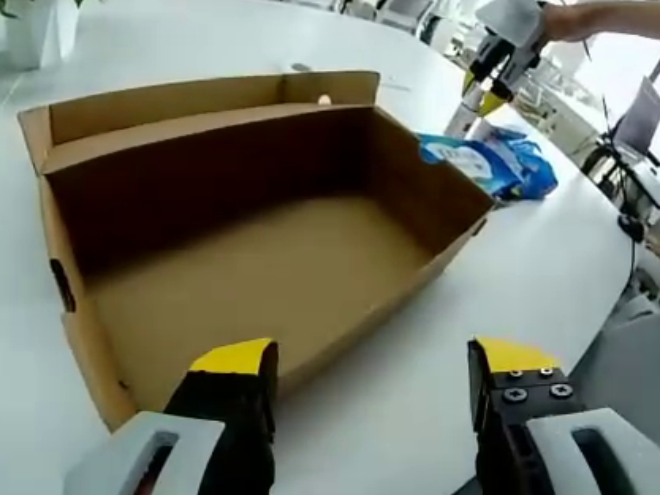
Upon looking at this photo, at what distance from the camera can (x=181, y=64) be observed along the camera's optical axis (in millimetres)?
424

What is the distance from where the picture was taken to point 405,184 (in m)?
0.307

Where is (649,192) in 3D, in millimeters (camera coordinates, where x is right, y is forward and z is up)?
(850, 579, 110)

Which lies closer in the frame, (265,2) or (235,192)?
(235,192)

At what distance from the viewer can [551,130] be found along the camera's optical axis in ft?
6.628

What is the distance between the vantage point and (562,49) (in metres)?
3.326

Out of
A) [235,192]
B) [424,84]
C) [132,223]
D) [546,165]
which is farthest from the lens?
[424,84]

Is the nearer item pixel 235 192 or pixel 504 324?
pixel 235 192

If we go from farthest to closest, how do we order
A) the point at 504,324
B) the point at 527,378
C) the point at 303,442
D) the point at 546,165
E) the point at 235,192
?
the point at 546,165 > the point at 504,324 > the point at 235,192 > the point at 303,442 > the point at 527,378

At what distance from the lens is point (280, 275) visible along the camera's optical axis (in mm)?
255

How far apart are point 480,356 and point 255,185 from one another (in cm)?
22.3

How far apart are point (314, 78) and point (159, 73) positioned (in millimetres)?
241

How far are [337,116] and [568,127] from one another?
2.337 metres

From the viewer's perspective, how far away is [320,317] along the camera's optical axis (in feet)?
0.794

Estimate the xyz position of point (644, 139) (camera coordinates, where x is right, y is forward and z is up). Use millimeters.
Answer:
(1077, 718, 326)

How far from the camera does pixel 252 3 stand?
2.532 feet

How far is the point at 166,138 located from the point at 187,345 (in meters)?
0.131

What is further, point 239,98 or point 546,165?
point 546,165

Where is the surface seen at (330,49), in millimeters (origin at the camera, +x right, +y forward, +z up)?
(-11, 645, 432)

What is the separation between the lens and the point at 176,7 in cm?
60.4

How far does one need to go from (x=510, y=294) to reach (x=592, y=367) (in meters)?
0.150

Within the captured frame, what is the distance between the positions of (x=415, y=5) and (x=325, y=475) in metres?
3.347

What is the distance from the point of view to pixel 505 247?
37.0 cm
